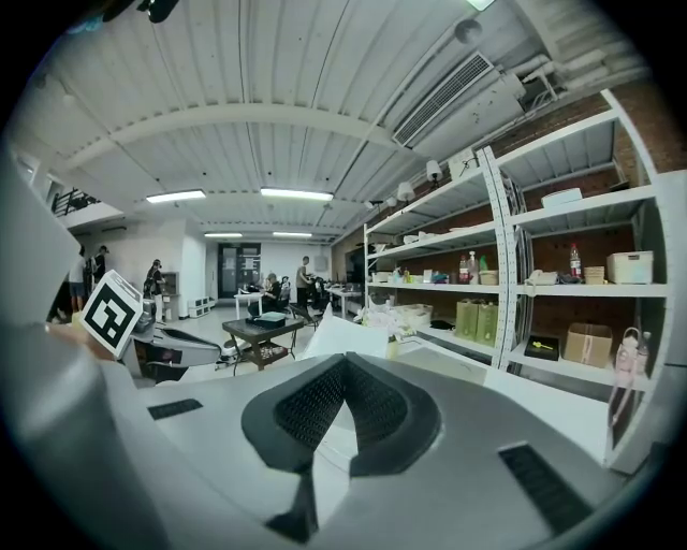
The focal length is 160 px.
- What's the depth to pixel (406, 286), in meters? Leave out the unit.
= 1.712
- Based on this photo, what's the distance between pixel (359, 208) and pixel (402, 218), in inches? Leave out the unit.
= 88.9
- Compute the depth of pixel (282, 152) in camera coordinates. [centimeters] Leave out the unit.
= 189.4
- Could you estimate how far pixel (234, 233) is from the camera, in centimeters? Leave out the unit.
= 442.4
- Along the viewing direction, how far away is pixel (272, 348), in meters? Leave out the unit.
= 1.560
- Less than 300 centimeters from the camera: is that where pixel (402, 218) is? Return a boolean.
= True
